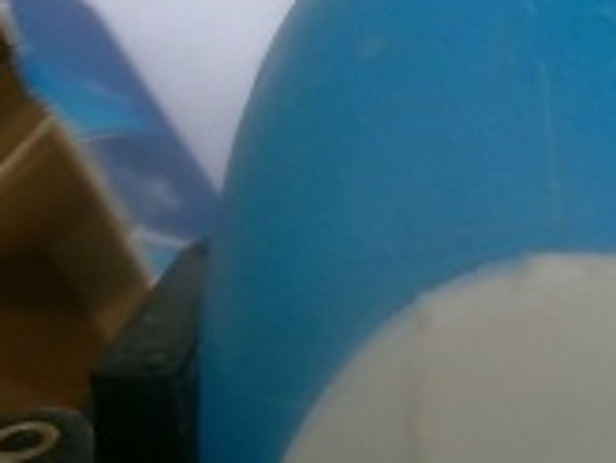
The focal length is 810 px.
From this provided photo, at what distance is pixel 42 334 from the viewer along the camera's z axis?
1.290 feet

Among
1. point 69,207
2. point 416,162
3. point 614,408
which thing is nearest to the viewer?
point 614,408

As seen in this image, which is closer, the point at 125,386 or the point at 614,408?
the point at 614,408

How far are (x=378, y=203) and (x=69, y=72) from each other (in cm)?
26.4

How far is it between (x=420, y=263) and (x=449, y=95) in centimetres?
1.8

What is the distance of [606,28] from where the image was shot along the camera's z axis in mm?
83

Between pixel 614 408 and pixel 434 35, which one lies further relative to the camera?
pixel 434 35

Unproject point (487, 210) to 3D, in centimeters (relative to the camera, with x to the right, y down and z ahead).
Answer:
(1.7, -0.2, 7.4)

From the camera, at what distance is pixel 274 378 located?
0.260 feet

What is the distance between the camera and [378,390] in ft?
0.210

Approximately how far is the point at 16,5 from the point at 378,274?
26.9 centimetres

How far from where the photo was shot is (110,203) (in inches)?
10.88

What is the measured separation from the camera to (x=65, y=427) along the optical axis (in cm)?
8.6

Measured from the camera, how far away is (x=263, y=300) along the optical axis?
8.3cm

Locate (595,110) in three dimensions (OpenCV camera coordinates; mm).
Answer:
(28, -12, 77)

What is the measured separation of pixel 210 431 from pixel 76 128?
0.710ft

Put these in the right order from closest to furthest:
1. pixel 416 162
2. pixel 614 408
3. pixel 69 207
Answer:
1. pixel 614 408
2. pixel 416 162
3. pixel 69 207

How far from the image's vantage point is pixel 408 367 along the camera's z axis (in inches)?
2.52

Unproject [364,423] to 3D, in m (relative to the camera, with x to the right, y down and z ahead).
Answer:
(0.005, 0.015, 0.063)

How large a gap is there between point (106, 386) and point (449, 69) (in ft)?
0.161

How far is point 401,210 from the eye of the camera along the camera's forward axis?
7.7 centimetres

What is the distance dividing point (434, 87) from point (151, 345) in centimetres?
4.3
